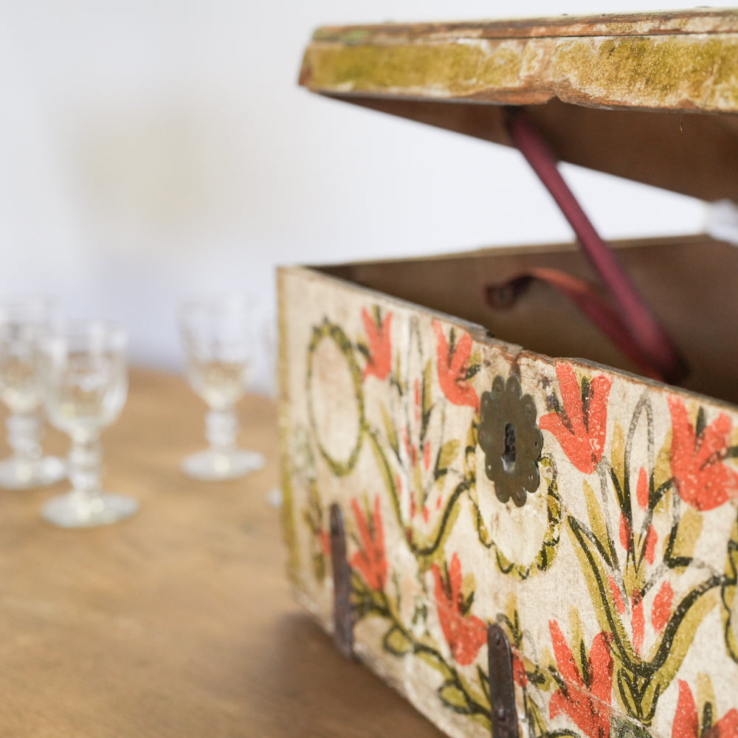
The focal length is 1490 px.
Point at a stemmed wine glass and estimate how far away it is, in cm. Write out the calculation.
Pixel: (85, 417)
Opposite edges: (86, 526), (88, 322)
Apparent size = sqrt((88 - 86)^2 + (526 - 322)^2) = 204 px
Real size: about 13.2 cm
Distance from the camera = focal length * real size / apparent size = 1490 * 13.2 / 204 = 96.4 cm
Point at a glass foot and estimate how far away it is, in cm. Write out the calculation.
Pixel: (88, 510)
Opposite edges: (41, 512), (138, 507)
Apparent size = sqrt((138 - 41)^2 + (512 - 507)^2) = 97 px
Real size: about 6.3 cm
Distance from the camera = focal length * real size / apparent size = 1490 * 6.3 / 97 = 96.8 cm
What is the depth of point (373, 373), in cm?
70.1
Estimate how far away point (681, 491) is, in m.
0.541
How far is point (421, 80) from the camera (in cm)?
65.1
